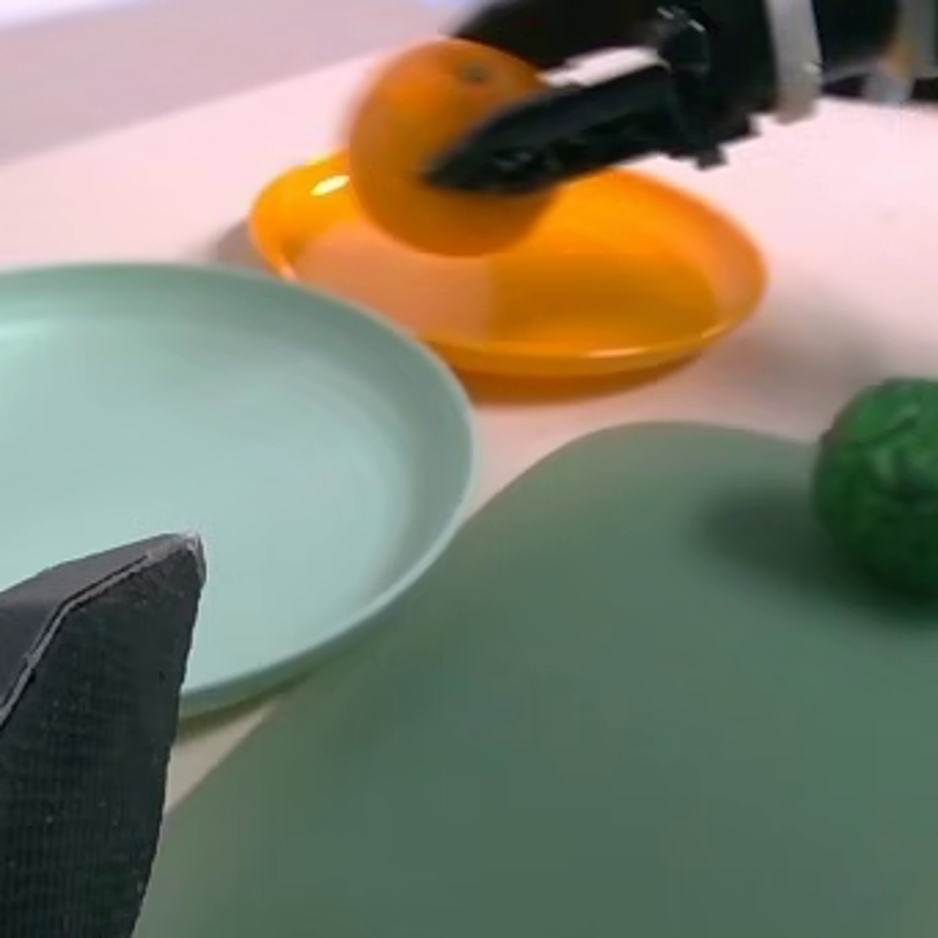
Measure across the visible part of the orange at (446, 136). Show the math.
True size ≈ 6.4 cm
Edge pixels: (440, 43), (455, 254)
Size in pixels = √((455 − 440)² + (254 − 43)²) = 212 px
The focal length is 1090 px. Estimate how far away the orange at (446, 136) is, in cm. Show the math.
Distance from the camera = focal length × true size ÷ size in pixels = 1090 × 6.4 ÷ 212 = 32.9 cm
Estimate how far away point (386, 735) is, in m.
0.234
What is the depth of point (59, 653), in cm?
7.2
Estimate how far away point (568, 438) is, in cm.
34.0
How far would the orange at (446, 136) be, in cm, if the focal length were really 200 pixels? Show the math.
Distance from the camera = focal length × true size ÷ size in pixels = 200 × 6.4 ÷ 212 = 6.0 cm
